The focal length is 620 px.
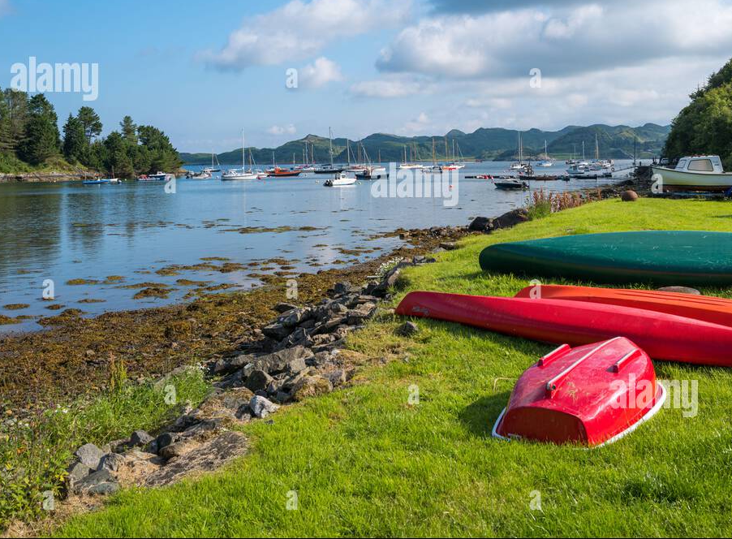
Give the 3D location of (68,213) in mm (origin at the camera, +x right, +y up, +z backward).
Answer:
(-23405, 4496, -50949)

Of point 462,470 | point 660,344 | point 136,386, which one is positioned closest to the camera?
point 462,470

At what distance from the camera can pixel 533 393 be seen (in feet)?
17.6

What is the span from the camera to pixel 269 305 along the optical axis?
17575mm

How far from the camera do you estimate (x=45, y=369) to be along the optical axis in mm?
12906

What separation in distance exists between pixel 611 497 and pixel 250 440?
323 centimetres

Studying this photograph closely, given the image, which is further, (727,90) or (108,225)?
(727,90)

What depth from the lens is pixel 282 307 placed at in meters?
17.1

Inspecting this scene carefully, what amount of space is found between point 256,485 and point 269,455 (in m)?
0.57

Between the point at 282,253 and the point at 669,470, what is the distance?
24.7 metres

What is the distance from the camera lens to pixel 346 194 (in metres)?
76.0

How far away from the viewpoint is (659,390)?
5722mm

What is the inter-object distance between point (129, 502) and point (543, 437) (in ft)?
10.7

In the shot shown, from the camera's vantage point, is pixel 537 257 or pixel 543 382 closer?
pixel 543 382

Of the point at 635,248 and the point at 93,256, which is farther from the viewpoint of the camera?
the point at 93,256

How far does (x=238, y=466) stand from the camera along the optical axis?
5.40 m

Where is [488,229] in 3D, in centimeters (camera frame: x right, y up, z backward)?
(548, 180, -2739)

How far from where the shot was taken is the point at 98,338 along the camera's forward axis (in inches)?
593

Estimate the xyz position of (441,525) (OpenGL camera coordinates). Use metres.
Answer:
(0.49, -1.64, -4.09)

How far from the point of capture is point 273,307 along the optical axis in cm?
1728

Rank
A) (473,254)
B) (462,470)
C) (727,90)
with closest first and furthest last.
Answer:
(462,470)
(473,254)
(727,90)

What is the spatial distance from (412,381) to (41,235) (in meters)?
34.7

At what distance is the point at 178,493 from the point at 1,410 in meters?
7.25
